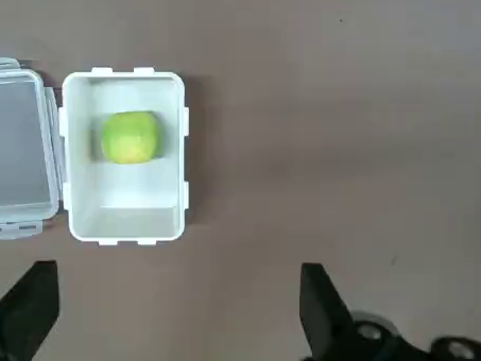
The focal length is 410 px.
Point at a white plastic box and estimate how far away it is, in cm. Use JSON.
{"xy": [127, 225], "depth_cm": 57.7}
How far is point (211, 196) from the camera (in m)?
0.639
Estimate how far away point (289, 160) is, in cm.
63.4
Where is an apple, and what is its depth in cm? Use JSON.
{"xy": [130, 137], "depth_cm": 52.1}
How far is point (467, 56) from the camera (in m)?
0.619
